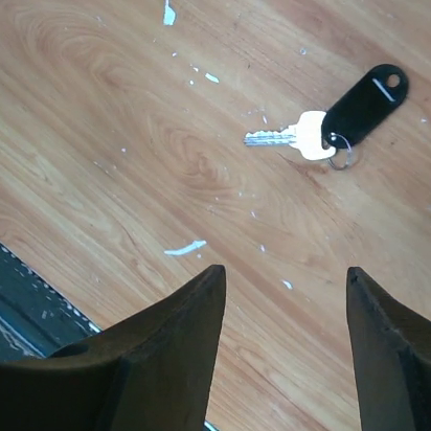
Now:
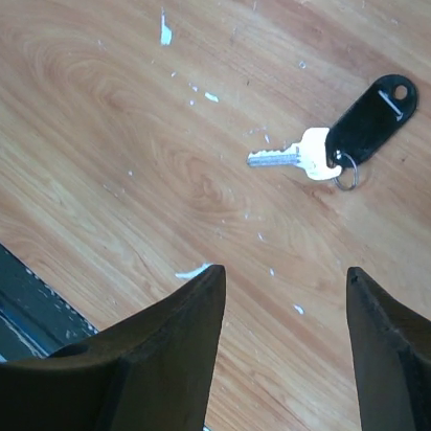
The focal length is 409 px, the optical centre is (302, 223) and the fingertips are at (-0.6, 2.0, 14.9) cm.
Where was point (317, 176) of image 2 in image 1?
[312, 156]
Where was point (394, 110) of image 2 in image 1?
[387, 97]
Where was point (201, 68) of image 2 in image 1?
[202, 49]
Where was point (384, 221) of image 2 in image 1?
[372, 199]
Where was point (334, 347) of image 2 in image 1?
[319, 320]
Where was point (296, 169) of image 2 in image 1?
[292, 150]
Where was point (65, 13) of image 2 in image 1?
out of view
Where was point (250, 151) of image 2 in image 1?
[248, 131]
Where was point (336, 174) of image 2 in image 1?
[330, 155]
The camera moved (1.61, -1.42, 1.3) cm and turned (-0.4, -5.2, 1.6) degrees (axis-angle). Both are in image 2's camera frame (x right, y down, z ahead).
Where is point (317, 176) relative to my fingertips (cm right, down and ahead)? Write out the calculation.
Same point in image 1: (312, 156)
Lens distortion: small
With the camera's turn undone = (312, 156) rotated by (0.4, 5.2, -1.6) degrees = (347, 152)
Disparity in x = 347 - 317 = 30 px
Pixels from centre = 347 - 302 = 45 px
Depth = (focal length · move right - pixels from centre · move ahead) / disparity = (409 · 1.61 - 45 · 1.3) / 30 = (658.49 - 58.5) / 30 = 599.99 / 30 = 20.0 cm
Right of the camera = (x - centre x) · depth / focal length = (317 - 302) · 20.0 / 409 = 0.7 cm
Down from the camera = (y - centre y) · depth / focal length = (176 - 223) · 20.0 / 409 = -2.3 cm
From the fingertips = (right, down, depth) - fingertips = (0.7, -2.3, 20.0) - (-0.6, 2.0, 14.9) = (1.3, -4.3, 5.1) cm
If I closed now, would that point be between the fingertips? no
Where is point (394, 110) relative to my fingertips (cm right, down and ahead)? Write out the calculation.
Same point in image 1: (387, 97)
Lens distortion: small
With the camera's turn undone = (387, 97) rotated by (0.4, 5.2, -1.6) degrees = (423, 88)
Disparity in x = 423 - 394 = 29 px
Pixels from centre = 423 - 302 = 121 px
Depth = (focal length · move right - pixels from centre · move ahead) / disparity = (409 · 1.61 - 121 · 1.3) / 29 = (658.49 - 157.3) / 29 = 501.19 / 29 = 17.3 cm
Right of the camera = (x - centre x) · depth / focal length = (394 - 302) · 17.3 / 409 = 3.9 cm
Down from the camera = (y - centre y) · depth / focal length = (110 - 223) · 17.3 / 409 = -4.8 cm
From the fingertips = (right, down, depth) - fingertips = (3.9, -4.8, 17.3) - (-0.6, 2.0, 14.9) = (4.5, -6.8, 2.4) cm
If I closed now, would that point be between the fingertips? no
